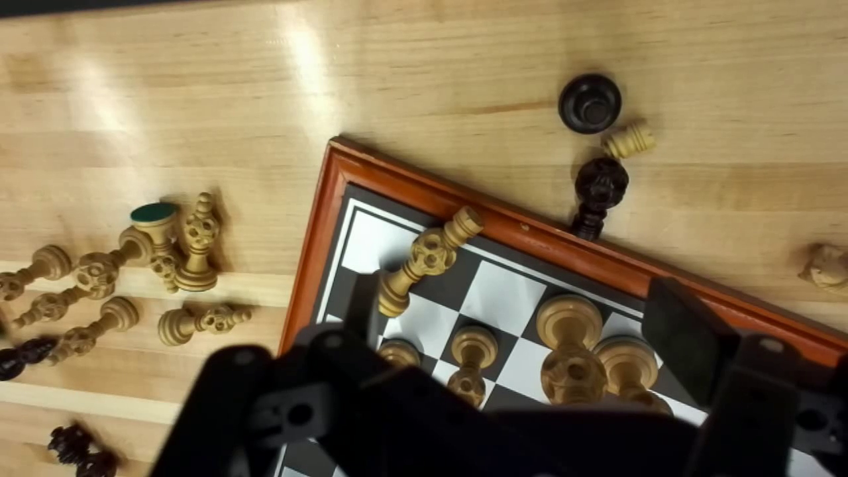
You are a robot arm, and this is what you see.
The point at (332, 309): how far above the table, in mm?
Relative to the table, the height of the point at (332, 309) is 20 millimeters.
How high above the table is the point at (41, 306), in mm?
The point at (41, 306) is 50 millimeters above the table.
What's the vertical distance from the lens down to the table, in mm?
The lens's height over the table is 277 millimeters.
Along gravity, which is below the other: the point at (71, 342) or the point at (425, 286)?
Of the point at (71, 342) and the point at (425, 286), the point at (425, 286) is lower.
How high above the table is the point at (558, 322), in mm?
The point at (558, 322) is 34 millimeters above the table.
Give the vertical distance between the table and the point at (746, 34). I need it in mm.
Relative to the table, the height of the point at (746, 34) is 0 millimeters.
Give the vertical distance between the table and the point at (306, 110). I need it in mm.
Relative to the table, the height of the point at (306, 110) is 0 millimeters.
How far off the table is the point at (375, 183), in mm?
The point at (375, 183) is 18 millimeters above the table.
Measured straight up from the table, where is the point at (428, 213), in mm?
Relative to the table, the height of the point at (428, 213) is 18 millimeters.
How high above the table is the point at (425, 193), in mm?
Relative to the table, the height of the point at (425, 193) is 17 millimeters.
